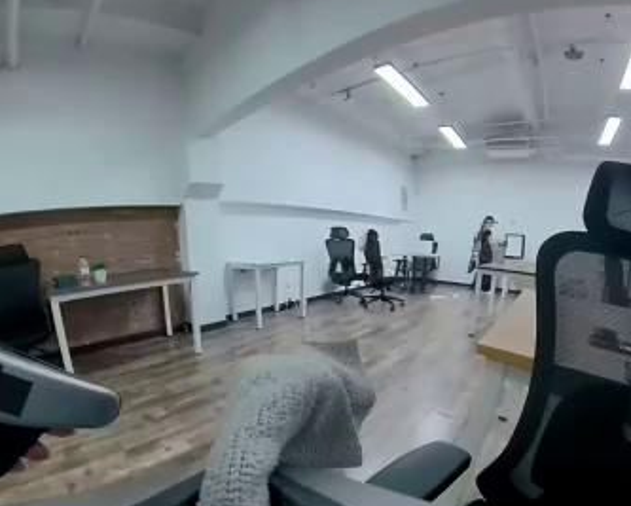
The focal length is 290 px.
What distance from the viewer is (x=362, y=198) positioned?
5274 millimetres

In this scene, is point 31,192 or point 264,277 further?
point 264,277

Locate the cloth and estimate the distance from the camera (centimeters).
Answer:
[270,438], 8.1 centimeters

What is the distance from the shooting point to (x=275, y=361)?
0.343 ft

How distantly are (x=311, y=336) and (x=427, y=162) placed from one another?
17.288 feet

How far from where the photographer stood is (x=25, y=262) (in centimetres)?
160.1

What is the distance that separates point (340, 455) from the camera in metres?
0.106

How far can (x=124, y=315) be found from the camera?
2.350 meters

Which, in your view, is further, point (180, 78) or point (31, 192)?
point (180, 78)

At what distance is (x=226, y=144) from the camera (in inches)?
126.66

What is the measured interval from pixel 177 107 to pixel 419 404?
3.373 meters

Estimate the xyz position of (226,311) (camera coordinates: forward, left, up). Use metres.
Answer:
(3.148, 1.018, -0.663)

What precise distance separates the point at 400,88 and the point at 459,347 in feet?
9.596

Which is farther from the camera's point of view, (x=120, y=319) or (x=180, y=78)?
(x=180, y=78)

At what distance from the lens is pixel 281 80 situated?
6.354 ft

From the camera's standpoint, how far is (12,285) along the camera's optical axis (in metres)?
1.472

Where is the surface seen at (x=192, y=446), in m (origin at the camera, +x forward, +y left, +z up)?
(1.073, 0.562, -0.917)

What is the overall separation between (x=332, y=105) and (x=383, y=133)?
1639mm
